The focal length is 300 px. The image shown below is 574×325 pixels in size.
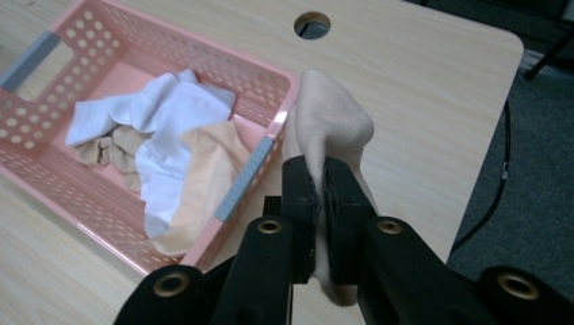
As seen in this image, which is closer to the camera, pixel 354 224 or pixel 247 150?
pixel 354 224

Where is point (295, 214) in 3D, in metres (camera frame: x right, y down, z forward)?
(0.002, 0.014, 0.079)

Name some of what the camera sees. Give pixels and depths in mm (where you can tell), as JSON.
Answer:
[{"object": "pink perforated basket", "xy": [42, 168]}, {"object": "beige sock", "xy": [332, 125], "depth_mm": 121}]

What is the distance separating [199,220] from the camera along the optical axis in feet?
0.977

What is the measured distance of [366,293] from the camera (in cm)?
7.4

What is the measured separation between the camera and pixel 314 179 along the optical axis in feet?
0.324

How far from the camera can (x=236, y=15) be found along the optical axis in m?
0.413

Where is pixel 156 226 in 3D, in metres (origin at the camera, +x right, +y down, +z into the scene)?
(-0.136, 0.068, 0.306)

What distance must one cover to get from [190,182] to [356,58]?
0.248 m

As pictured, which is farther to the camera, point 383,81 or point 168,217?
point 383,81

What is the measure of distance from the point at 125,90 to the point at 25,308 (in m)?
0.270

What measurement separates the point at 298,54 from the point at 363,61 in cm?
8.3

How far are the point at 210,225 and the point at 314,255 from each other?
0.539ft

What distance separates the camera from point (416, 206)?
0.985ft

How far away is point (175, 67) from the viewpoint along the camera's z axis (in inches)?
15.24

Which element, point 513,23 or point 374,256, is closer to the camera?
point 374,256

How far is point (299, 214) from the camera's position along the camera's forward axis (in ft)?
0.258

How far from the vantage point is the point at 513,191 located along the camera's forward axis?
0.900 meters
